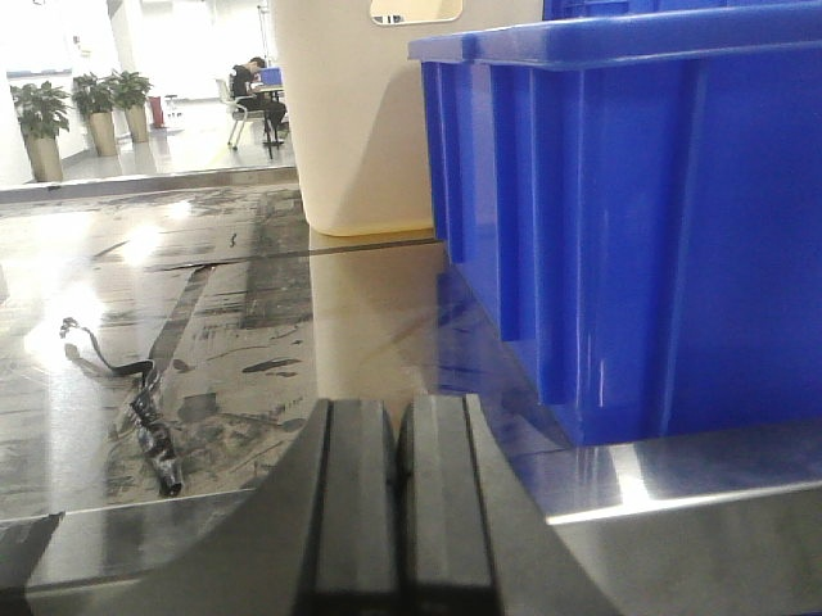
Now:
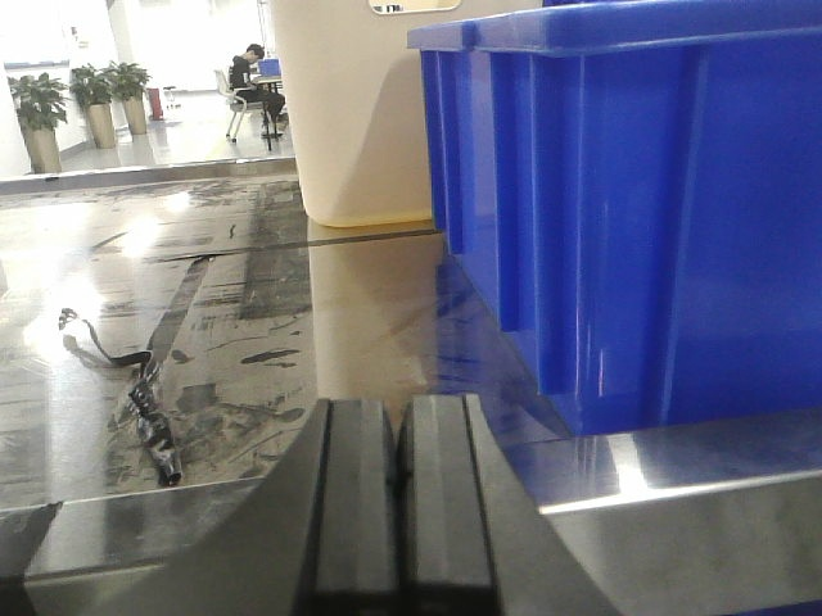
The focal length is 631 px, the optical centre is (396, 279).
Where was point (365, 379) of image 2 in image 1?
[366, 388]
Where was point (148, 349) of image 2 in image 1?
[149, 359]
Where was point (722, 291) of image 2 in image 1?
[722, 302]
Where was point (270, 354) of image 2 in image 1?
[271, 364]
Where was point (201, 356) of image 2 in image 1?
[202, 365]
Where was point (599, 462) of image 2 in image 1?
[600, 472]
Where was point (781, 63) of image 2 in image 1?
[779, 76]
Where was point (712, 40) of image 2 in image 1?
[710, 53]
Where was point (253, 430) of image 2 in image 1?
[254, 440]
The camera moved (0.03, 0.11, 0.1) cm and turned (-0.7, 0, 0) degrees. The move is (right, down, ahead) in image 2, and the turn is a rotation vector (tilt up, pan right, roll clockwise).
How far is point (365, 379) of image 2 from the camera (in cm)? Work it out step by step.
Same point in image 1: (366, 388)
Lens distortion: small
Without the rotation = (366, 388) rotated by (0.7, 0, 0) degrees = (366, 380)
Parallax in x = 366 - 365 = 1 px, too small to triangulate
Depth ≈ 33.8 cm
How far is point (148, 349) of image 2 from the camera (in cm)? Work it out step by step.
Same point in image 1: (149, 359)
Lens distortion: small
Without the rotation = (149, 359) rotated by (0.7, 0, 0) degrees = (149, 351)
Parallax in y = 351 - 349 = 2 px, too small to triangulate
Depth ≈ 38.5 cm
